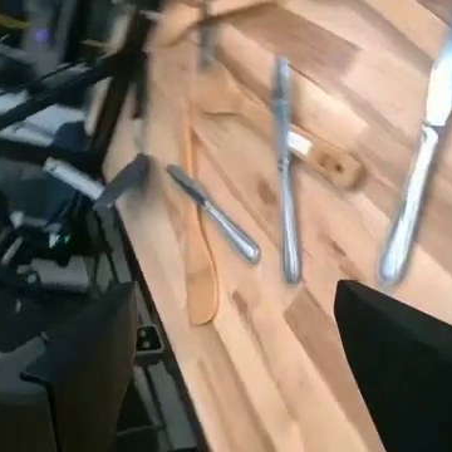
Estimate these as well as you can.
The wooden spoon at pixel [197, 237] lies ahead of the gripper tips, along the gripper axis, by 36.0 centimetres.
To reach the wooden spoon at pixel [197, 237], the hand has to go left.
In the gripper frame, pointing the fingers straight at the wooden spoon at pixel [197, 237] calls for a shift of 1.9 centimetres left and 13.0 centimetres down.
